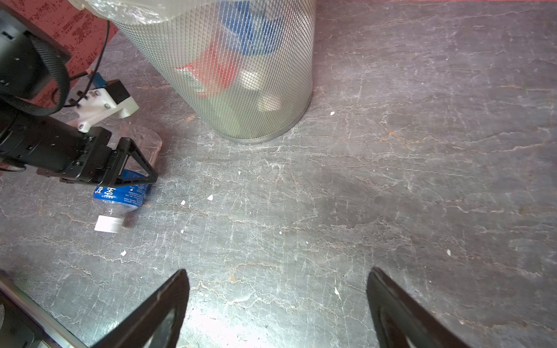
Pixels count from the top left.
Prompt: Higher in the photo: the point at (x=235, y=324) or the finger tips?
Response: the finger tips

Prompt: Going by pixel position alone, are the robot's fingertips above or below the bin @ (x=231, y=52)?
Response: below

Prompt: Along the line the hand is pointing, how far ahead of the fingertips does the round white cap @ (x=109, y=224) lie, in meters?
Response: 0.169

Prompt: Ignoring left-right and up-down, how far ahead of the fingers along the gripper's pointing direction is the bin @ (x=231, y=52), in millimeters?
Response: 151

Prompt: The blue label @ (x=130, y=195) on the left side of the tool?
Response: yes

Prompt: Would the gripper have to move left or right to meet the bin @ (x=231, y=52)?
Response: left

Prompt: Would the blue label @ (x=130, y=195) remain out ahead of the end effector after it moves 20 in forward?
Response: no

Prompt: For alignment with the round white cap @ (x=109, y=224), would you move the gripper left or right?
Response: left

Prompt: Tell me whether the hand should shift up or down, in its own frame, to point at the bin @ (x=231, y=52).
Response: up

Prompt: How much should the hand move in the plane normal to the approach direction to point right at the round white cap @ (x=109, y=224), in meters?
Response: 0.247 left; 0.115 down

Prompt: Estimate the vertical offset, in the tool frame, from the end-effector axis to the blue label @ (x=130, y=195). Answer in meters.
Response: 0.082 down

